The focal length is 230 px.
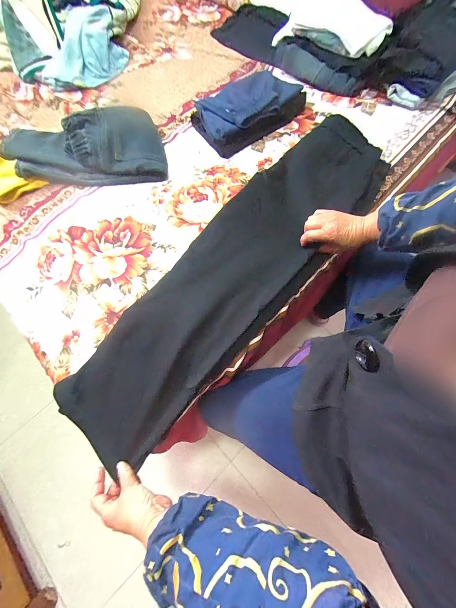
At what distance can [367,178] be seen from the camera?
21.45 inches

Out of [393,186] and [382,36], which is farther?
[382,36]

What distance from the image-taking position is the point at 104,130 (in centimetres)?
55.1

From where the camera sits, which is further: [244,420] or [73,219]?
[73,219]

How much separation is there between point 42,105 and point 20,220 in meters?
0.406

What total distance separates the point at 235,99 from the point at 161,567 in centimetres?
88.4

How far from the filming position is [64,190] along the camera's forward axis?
559 millimetres

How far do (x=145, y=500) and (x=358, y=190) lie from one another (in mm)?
708

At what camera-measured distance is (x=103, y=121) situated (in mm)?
552

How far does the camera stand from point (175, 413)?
1.342 ft

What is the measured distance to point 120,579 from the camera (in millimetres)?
746

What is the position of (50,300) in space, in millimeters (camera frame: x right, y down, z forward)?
(-369, -8, 487)

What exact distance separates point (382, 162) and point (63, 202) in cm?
76.7

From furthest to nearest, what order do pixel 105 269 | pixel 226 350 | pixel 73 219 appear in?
pixel 73 219, pixel 105 269, pixel 226 350

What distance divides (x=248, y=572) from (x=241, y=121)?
0.794 metres

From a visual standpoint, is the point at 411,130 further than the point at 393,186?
Yes

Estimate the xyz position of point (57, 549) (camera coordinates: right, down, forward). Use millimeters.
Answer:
(-525, 756, 720)

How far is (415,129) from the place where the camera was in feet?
2.003

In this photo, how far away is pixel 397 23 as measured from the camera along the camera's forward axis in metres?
0.616

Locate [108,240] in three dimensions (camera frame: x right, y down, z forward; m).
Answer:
(-0.262, -0.139, 0.512)

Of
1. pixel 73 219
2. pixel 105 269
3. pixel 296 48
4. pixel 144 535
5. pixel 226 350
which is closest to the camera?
pixel 144 535

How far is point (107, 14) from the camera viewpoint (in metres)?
0.697

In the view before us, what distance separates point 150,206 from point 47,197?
25.1 centimetres
